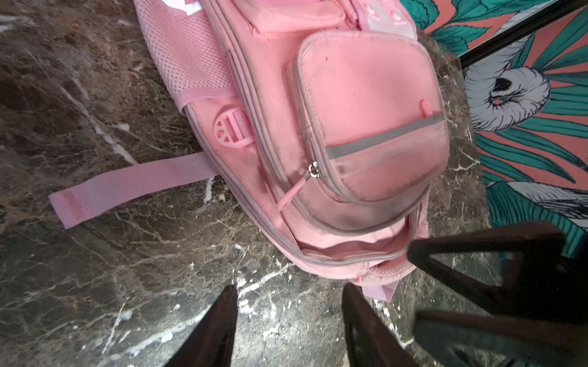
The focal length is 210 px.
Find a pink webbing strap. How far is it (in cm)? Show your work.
Pixel: (82, 202)
Edge pixels: (126, 167), (137, 197)
Size in the image = √((137 - 126)² + (197 - 167)²) = 32 px
Real size ≈ 2.4 cm
Depth = focal length × real size / size in the image = 210 × 2.4 / 32 = 15.8 cm
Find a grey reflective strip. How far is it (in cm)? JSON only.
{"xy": [341, 150], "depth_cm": 16.5}
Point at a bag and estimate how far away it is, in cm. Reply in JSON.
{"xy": [303, 87], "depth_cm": 15.7}
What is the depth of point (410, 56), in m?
0.23
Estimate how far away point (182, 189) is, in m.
0.19
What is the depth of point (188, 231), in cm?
18.7
